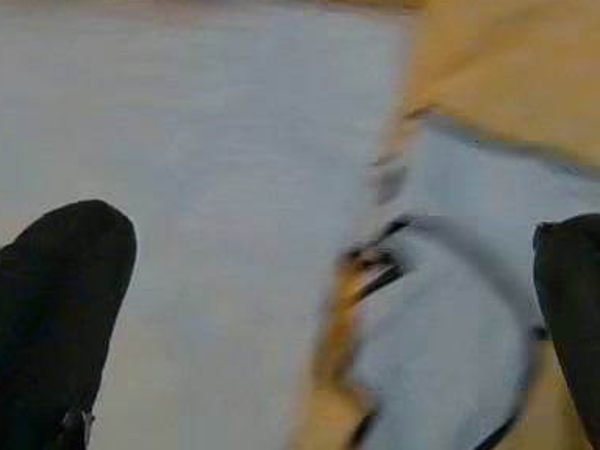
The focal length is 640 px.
Depth of point x=310, y=342 from the viewer? Use inches.
=> approx. 10.8 inches
ok so point x=546, y=160 and point x=49, y=425, which one is further away from the camera in this shot
=> point x=546, y=160
How far is point x=217, y=352 located from point x=310, y=342? Use inches.
=> approx. 1.6 inches
What's the camera's distance to point x=124, y=49? Use inches.
=> approx. 16.8 inches
Give me the range from the camera to point x=172, y=385. Use inches.
=> approx. 10.8 inches
Report the depth value at point x=217, y=352. Use inches.
=> approx. 11.0 inches
Estimate depth: point x=239, y=275. Use inches.
=> approx. 11.8 inches
